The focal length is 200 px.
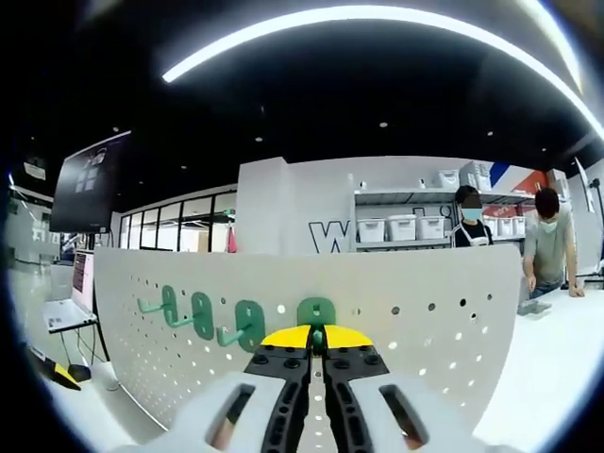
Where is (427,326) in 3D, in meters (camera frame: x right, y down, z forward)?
(0.077, 0.064, 0.108)

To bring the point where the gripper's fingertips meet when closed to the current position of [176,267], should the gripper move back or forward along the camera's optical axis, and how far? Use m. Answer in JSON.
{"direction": "forward", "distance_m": 0.031}

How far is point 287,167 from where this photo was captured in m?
2.940

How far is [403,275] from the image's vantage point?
11.8cm

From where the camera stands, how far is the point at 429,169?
8.087ft

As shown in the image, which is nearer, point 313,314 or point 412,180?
point 313,314

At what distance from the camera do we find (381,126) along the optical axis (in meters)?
2.307

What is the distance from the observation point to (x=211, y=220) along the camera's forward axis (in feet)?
11.909

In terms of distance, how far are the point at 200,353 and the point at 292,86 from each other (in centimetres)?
240.0

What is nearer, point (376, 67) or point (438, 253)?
point (438, 253)

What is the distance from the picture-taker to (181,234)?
12.496ft

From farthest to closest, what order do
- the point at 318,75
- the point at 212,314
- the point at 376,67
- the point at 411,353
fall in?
the point at 318,75 > the point at 376,67 > the point at 212,314 > the point at 411,353

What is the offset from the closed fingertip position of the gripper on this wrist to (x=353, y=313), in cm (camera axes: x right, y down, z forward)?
(1.4, -0.2, -0.7)

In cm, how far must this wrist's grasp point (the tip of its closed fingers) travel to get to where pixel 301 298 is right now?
2.2

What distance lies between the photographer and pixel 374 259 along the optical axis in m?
0.123

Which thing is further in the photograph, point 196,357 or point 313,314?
point 196,357

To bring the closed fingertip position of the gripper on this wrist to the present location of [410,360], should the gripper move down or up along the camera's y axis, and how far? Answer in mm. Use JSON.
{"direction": "down", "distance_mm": 35}

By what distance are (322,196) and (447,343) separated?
2.678 metres

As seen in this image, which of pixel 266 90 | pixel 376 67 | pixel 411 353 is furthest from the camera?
pixel 266 90

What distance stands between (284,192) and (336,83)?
5.325 ft

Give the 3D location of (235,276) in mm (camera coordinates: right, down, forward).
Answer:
(-60, 35, 142)

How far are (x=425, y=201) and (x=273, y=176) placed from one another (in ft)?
6.999

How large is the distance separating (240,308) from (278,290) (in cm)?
3.7

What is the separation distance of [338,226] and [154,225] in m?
4.741

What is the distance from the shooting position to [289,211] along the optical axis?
9.115ft

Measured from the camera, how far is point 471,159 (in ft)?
7.949

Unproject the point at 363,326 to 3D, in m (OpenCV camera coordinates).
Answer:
(0.033, 0.062, 0.118)
